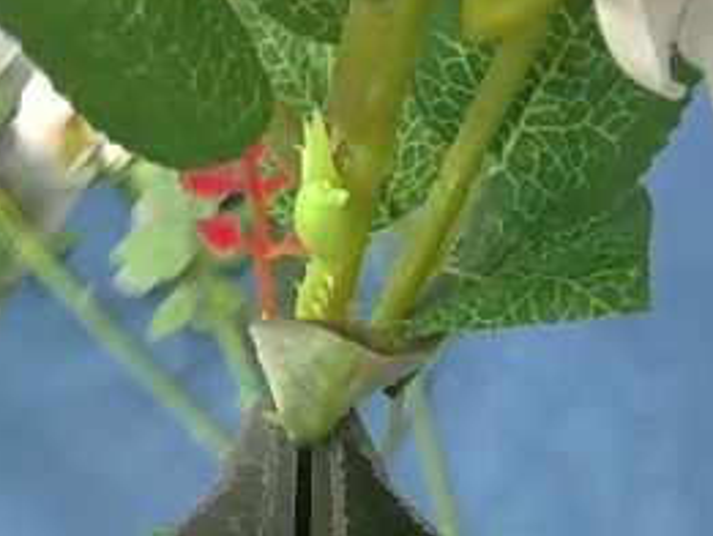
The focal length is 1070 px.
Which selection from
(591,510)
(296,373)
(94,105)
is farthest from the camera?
(591,510)

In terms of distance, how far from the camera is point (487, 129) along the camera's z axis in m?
0.114

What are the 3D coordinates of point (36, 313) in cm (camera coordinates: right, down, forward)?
(-18.9, 2.7, 62.6)

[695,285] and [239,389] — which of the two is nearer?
[695,285]

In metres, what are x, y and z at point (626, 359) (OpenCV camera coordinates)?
(0.123, 0.042, 0.492)

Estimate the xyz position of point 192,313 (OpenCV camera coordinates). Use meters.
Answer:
(-0.086, 0.024, 0.561)

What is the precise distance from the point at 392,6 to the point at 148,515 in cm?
47.6

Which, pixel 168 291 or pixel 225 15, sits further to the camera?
pixel 168 291

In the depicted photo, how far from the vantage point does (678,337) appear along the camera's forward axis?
1.603 ft

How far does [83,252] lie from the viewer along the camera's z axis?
0.636 metres

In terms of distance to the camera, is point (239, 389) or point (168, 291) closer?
point (239, 389)

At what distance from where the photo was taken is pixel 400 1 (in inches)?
4.02

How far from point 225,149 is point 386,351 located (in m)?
0.029

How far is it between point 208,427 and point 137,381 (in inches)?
2.20

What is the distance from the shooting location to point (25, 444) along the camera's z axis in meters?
0.582

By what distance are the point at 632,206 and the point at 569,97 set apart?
1.6cm

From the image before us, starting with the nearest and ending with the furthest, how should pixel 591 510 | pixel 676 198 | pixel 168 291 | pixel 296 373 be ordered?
pixel 296 373 < pixel 591 510 < pixel 676 198 < pixel 168 291

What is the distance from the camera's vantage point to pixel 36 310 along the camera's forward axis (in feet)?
2.058

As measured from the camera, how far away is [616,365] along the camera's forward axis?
0.492m

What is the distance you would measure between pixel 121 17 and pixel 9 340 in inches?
22.00

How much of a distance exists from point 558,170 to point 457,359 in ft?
1.339

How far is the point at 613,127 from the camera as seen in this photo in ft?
0.372

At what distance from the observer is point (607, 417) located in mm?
482
